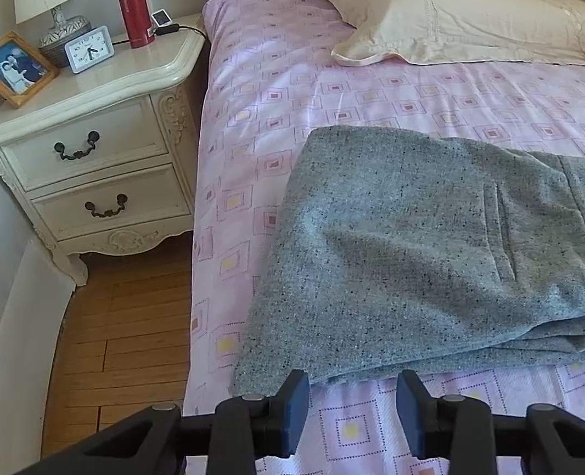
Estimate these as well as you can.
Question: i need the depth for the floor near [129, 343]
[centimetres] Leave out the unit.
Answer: 94.8

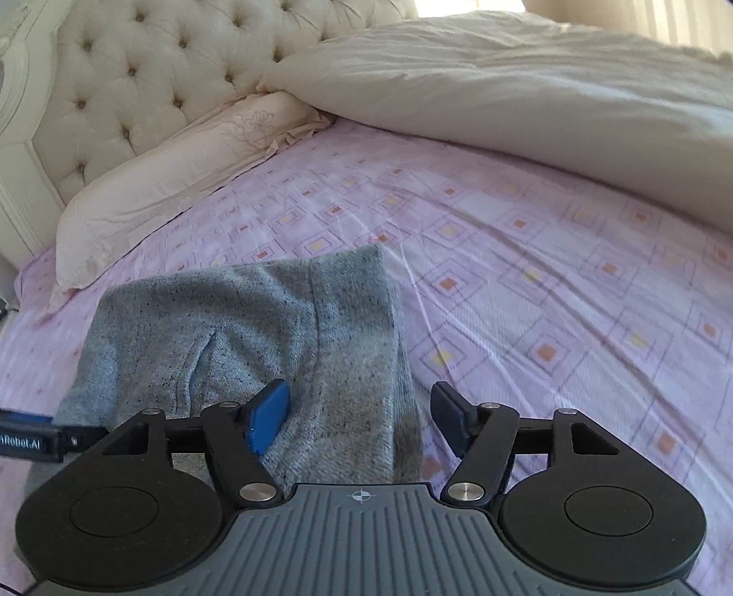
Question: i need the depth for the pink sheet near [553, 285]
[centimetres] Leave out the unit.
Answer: 19.9

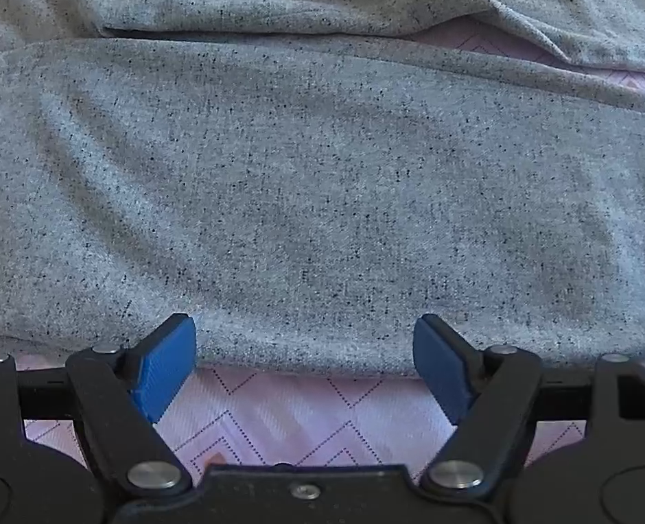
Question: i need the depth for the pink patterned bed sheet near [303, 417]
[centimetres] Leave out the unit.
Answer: 22.9

